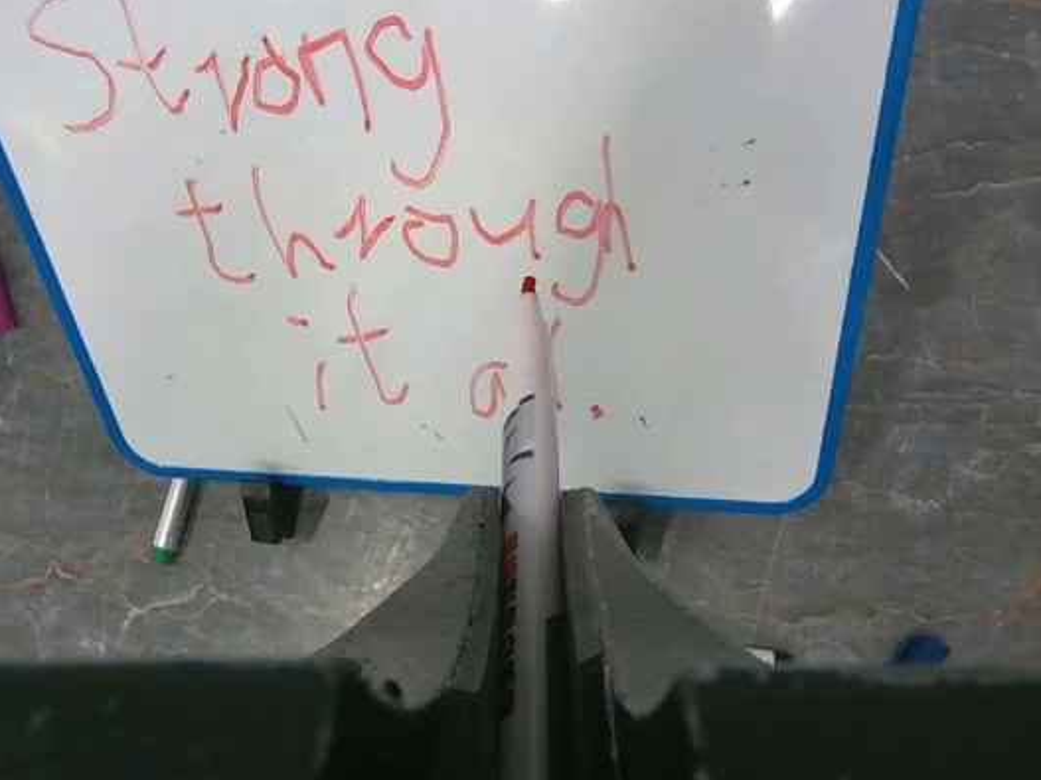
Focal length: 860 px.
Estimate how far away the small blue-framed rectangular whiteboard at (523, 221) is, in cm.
29.8
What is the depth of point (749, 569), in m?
0.35
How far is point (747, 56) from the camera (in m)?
0.24
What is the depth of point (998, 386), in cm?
35.6
